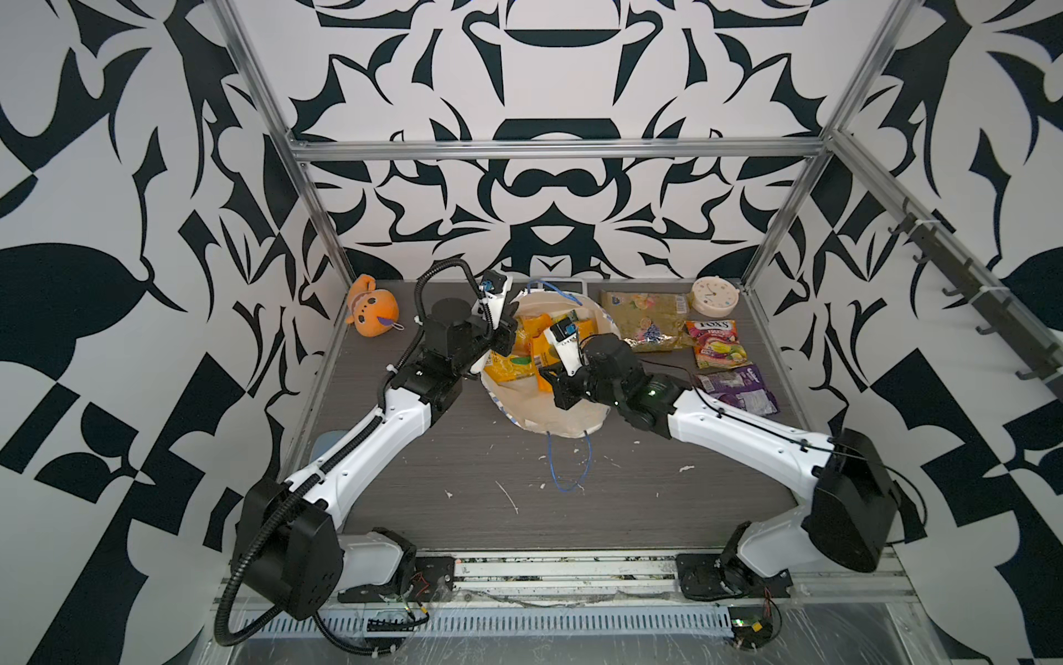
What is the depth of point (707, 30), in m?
0.791
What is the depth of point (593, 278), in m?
1.251
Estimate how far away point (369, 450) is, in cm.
48.2
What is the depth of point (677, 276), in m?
1.276
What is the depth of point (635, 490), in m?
0.859
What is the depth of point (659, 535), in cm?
80.8
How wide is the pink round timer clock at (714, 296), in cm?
12.5
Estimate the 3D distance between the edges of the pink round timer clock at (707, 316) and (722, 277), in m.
0.136
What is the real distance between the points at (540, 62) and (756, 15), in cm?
40.5
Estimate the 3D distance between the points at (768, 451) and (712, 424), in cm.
6.7
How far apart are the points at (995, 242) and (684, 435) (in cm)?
54.5
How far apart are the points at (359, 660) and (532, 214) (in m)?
0.983
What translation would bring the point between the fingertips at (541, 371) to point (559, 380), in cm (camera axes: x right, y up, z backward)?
2.8, -0.4, 11.0
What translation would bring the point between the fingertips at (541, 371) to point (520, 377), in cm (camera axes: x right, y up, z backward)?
-4.7, -3.7, -20.1
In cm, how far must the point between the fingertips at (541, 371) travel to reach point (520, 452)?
22.0
